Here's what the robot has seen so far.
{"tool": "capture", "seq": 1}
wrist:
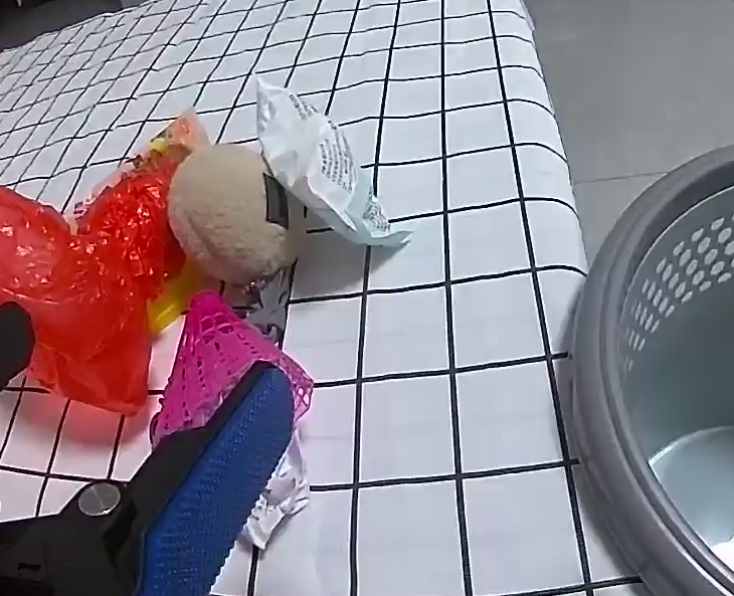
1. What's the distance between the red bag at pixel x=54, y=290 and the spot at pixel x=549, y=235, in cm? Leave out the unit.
21.8
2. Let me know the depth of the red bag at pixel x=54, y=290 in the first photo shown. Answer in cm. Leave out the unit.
21.7
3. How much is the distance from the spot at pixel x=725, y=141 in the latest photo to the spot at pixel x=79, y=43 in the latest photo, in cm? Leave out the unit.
101.7
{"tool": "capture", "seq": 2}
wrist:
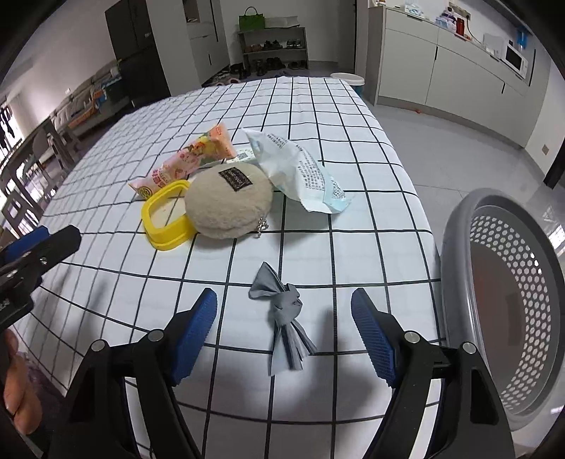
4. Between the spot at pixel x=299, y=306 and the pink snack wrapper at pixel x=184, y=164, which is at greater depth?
pink snack wrapper at pixel x=184, y=164
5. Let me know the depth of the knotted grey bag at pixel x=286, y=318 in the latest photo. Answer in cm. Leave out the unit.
12.7
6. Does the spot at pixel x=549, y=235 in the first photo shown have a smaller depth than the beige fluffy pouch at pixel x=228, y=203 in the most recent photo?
no
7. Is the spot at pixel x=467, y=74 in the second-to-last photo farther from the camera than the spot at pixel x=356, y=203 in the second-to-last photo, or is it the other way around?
spot at pixel x=467, y=74 in the second-to-last photo
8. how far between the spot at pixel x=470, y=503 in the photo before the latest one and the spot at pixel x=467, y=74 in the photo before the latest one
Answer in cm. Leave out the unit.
29.1
